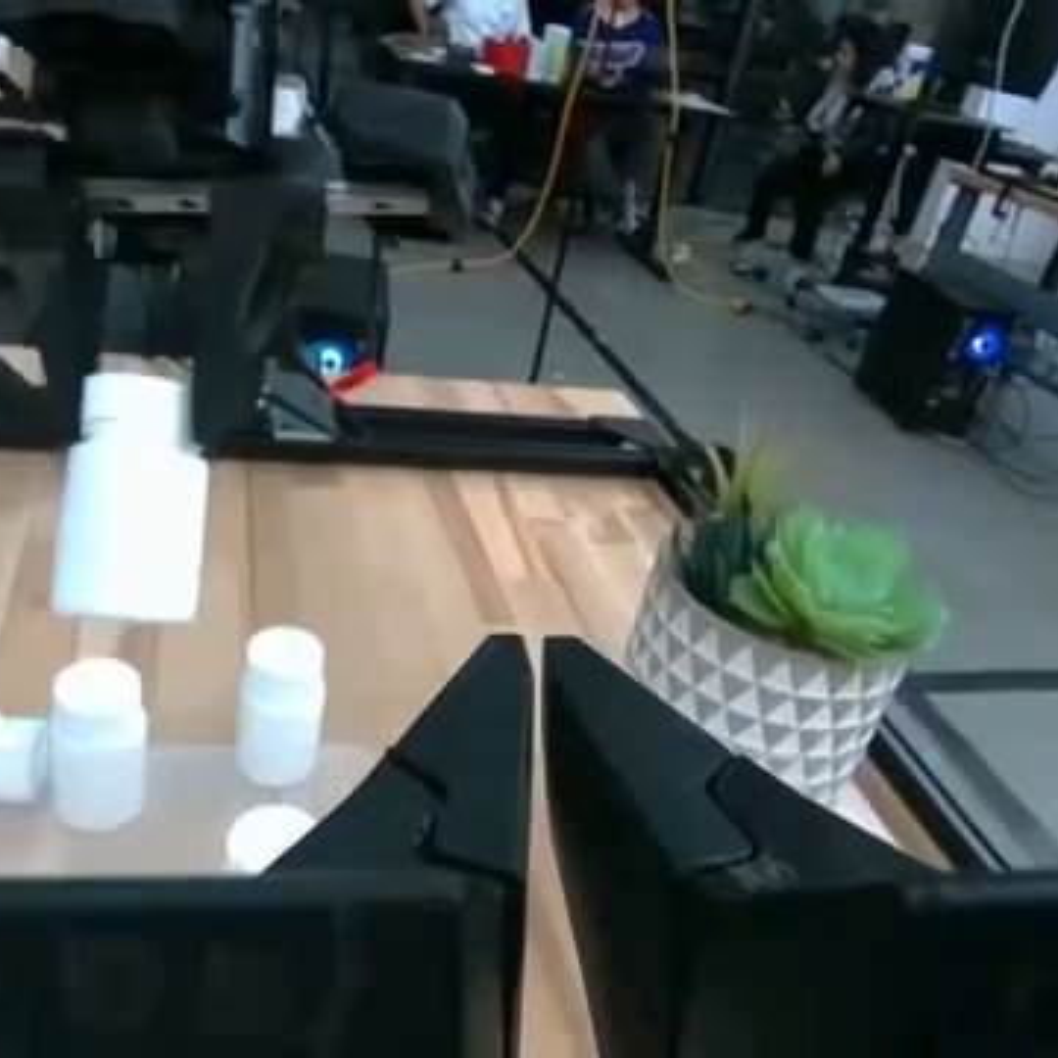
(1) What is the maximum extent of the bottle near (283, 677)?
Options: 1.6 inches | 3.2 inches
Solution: 3.2 inches
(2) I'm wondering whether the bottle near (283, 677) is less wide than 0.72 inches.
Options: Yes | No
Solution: No
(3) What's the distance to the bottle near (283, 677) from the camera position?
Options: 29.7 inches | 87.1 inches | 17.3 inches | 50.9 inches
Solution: 17.3 inches
